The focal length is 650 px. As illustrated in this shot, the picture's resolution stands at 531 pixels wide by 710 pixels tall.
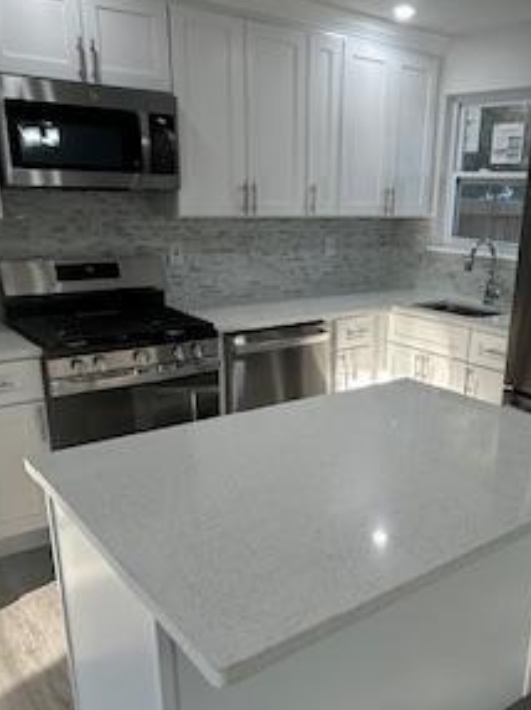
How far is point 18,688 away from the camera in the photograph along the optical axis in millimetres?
2133

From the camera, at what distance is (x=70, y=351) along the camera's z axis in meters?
2.84

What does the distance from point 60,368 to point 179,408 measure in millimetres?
613

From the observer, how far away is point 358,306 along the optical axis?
402 centimetres

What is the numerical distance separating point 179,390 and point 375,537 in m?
2.12

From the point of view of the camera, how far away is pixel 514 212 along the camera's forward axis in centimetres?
402

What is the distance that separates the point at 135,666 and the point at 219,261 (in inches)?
114

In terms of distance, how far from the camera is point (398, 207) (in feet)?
14.0

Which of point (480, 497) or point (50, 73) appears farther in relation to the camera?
point (50, 73)

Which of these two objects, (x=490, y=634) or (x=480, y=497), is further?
(x=490, y=634)

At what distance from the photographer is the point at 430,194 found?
440cm

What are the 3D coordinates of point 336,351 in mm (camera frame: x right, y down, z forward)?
(444, -1, 3876)

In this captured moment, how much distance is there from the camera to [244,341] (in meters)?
3.41

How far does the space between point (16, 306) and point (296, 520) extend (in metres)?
2.38

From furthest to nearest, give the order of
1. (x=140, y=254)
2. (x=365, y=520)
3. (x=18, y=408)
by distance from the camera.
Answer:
(x=140, y=254) → (x=18, y=408) → (x=365, y=520)

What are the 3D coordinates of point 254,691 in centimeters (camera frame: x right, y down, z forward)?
(-2, 69, 128)

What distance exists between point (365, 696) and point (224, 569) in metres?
0.66

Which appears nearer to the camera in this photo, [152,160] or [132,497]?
[132,497]

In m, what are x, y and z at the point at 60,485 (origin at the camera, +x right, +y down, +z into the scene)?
(-0.44, 0.30, 1.47)

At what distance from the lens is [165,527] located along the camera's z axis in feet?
4.17

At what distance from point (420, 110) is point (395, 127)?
252 mm

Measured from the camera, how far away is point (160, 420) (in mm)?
3168

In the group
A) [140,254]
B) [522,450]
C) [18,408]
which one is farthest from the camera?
[140,254]
